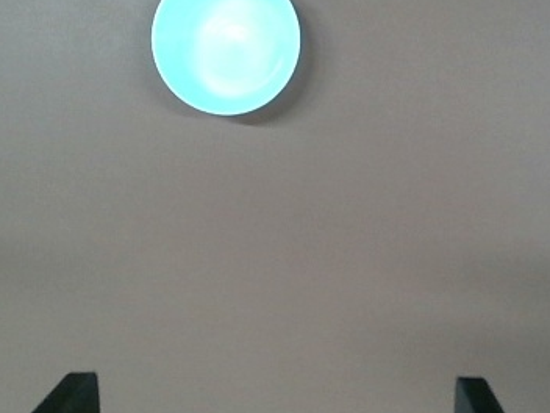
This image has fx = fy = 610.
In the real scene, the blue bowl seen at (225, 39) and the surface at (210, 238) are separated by 17.6 cm, point to point.
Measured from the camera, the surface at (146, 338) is 57.9 cm away.
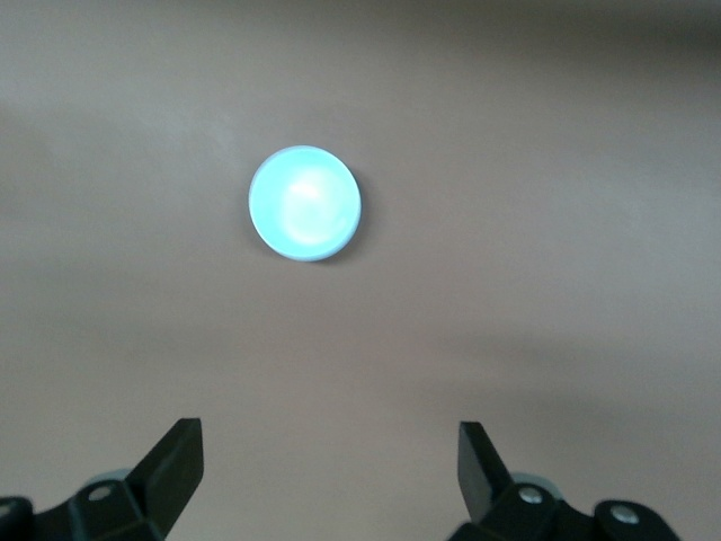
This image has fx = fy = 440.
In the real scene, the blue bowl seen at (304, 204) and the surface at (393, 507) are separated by 39.1 cm, point to point.
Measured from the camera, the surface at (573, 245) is 50.1 cm away.
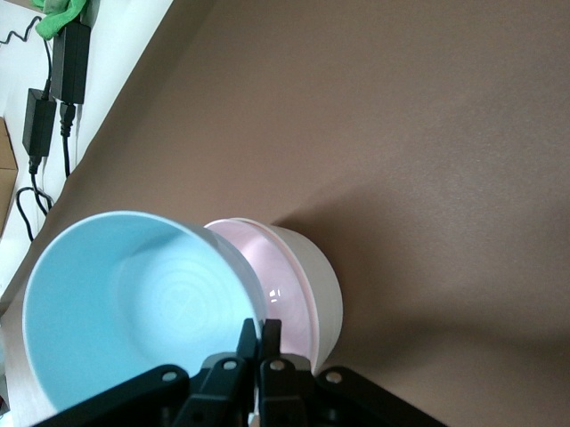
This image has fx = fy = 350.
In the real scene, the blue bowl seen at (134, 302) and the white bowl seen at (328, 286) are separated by 11.3 cm, point to point.
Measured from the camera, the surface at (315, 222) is 24.4 cm away.
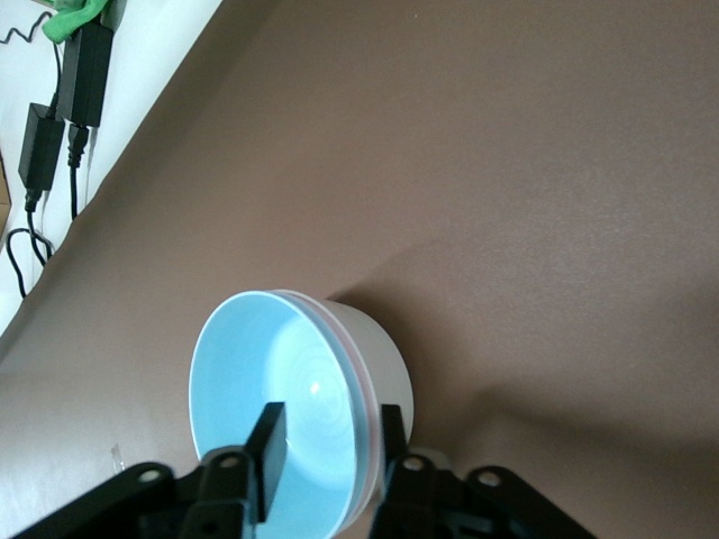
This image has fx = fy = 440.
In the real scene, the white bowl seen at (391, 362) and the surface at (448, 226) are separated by 7.3 cm, point to point.
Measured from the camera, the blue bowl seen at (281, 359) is 24.8 cm away.
